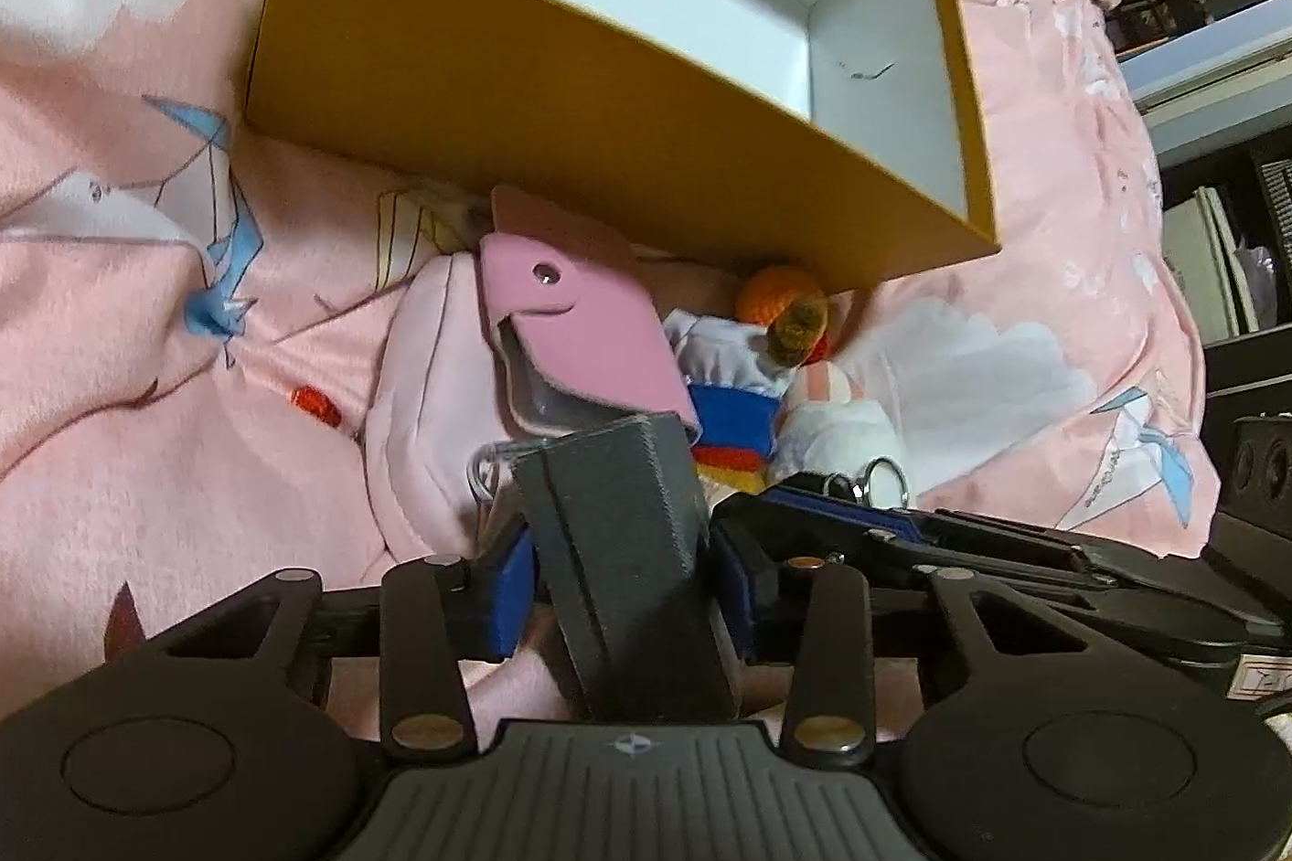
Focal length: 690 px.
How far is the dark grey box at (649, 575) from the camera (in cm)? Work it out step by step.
Real size ~ 3.0 cm
Edges: (552, 602), (704, 561)
Apparent size = sqrt((704 - 552)**2 + (602 - 561)**2) = 157 px
Depth = focal length * real size / apparent size = 690 * 3.0 / 157 = 13.2 cm
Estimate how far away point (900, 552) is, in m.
0.156
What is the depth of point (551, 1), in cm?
15.5
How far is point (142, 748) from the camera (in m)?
0.047
